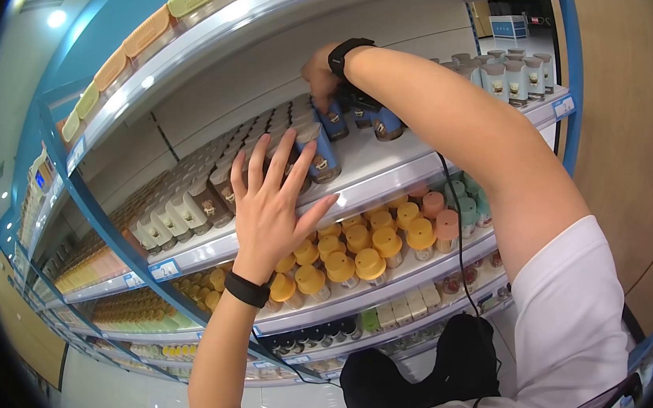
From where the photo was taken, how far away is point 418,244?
454 millimetres

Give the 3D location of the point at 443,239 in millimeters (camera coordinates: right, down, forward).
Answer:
(238, 77, 451)

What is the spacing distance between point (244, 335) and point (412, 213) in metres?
0.399

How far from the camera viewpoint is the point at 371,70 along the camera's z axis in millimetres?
213

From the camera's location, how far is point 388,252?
1.556 ft

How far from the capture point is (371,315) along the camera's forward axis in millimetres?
661

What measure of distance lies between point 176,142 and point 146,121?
0.127m

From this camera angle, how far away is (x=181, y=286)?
0.640 metres

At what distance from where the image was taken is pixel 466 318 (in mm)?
815

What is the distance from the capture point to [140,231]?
0.368 m

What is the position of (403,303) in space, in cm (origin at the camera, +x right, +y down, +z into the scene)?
(22.0, 29.9, 64.6)

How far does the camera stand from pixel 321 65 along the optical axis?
0.931ft

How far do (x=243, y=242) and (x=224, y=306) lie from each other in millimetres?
93

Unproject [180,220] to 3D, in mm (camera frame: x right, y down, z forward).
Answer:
(-256, 34, 368)

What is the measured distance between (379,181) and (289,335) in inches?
23.15

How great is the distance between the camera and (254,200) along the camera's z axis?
30.4 centimetres

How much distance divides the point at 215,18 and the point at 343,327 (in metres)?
0.759
